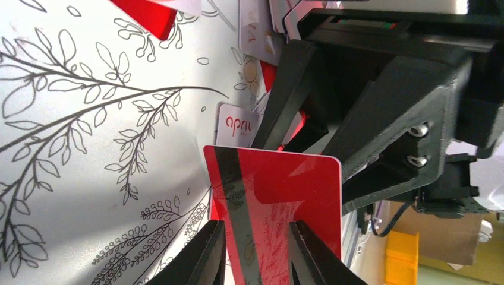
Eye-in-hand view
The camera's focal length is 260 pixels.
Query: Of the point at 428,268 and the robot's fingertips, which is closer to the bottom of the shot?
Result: The point at 428,268.
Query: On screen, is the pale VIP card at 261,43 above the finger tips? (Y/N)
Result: Y.
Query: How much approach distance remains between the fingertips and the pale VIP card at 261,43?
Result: 7.9 cm.
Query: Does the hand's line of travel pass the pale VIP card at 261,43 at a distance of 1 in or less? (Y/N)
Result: N.
